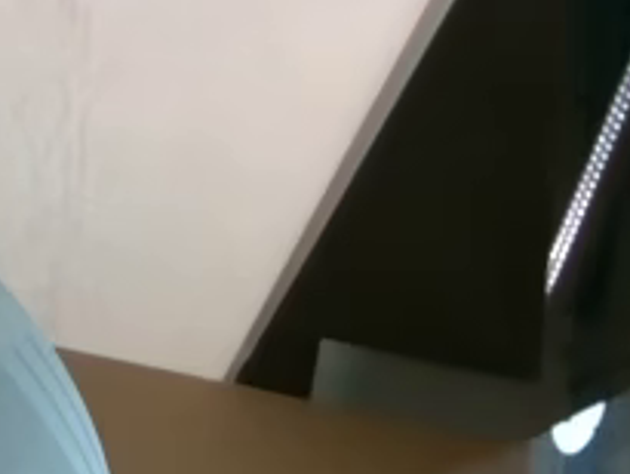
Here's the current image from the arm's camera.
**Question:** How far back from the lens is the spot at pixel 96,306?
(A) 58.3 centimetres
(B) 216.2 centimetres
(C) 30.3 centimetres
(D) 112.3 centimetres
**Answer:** (D) 112.3 centimetres

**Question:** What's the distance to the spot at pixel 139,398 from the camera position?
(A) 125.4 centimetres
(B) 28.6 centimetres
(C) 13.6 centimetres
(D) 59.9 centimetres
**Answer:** (A) 125.4 centimetres

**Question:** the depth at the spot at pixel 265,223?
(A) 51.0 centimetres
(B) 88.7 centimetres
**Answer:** (B) 88.7 centimetres

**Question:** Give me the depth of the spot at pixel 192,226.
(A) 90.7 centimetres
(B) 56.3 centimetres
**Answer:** (A) 90.7 centimetres

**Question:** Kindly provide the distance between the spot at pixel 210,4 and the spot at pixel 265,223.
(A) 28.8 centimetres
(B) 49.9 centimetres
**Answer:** (A) 28.8 centimetres

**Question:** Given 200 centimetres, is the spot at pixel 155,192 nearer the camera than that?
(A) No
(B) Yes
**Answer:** (B) Yes

